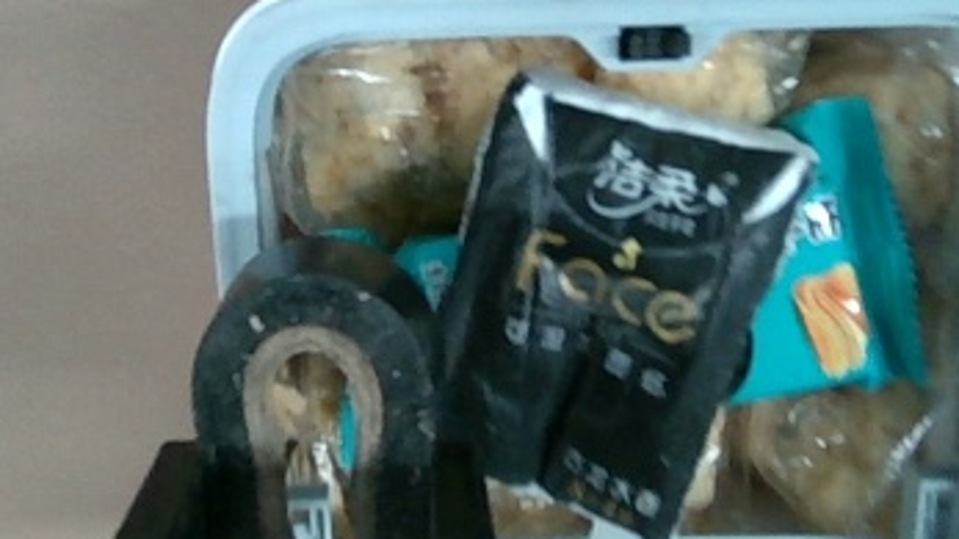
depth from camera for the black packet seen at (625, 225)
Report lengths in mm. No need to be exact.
around 185 millimeters
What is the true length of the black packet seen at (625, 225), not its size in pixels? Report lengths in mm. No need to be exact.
around 73 millimeters
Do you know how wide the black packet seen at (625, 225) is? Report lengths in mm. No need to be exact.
around 52 millimeters
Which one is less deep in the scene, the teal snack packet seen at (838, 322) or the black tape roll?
the black tape roll
